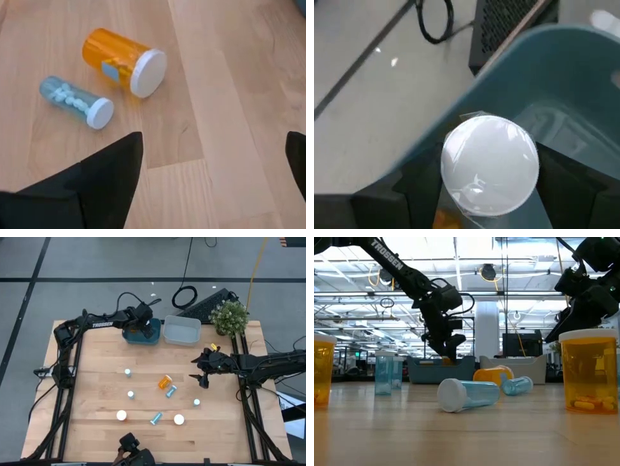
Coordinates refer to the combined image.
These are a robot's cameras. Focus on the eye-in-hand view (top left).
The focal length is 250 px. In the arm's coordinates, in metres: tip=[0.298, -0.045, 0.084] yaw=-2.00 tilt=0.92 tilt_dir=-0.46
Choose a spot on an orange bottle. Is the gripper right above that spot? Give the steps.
Orange bottle: pixel (125, 60)
Where the gripper would land: (198, 189)
Offset right in the picture ≈ -0.063 m
Offset up in the picture ≈ 0.093 m
Picture right, in the arm's axes = (cos(yaw), sin(yaw)) = (cos(-2.00), sin(-2.00)) = (-0.416, -0.909)
Picture up, in the arm's axes = (-sin(yaw), cos(yaw)) = (0.909, -0.416)
Move = offset right * picture right + offset up * picture up = -0.063 * (-0.416, -0.909) + 0.093 * (0.909, -0.416) = (0.111, 0.019) m
New position = tip + move = (0.298, -0.045) + (0.111, 0.019) = (0.409, -0.026) m
Length of the move = sqrt(0.111^2 + 0.019^2) = 0.113 m
Lined up (within 0.02 m)? 0.113 >= 0.02, so no
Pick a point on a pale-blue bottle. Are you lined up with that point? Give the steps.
Pale-blue bottle: pixel (77, 101)
Where the gripper would land: (198, 189)
Offset right in the picture ≈ -0.102 m
Offset up in the picture ≈ 0.064 m
Picture right, in the arm's axes = (cos(yaw), sin(yaw)) = (cos(-2.00), sin(-2.00)) = (-0.416, -0.909)
Picture up, in the arm's axes = (-sin(yaw), cos(yaw)) = (0.909, -0.416)
Move = offset right * picture right + offset up * picture up = -0.102 * (-0.416, -0.909) + 0.064 * (0.909, -0.416) = (0.101, 0.066) m
New position = tip + move = (0.298, -0.045) + (0.101, 0.066) = (0.399, 0.021) m
Length of the move = sqrt(0.101^2 + 0.066^2) = 0.121 m
Lined up (within 0.02 m)? 0.121 >= 0.02, so no
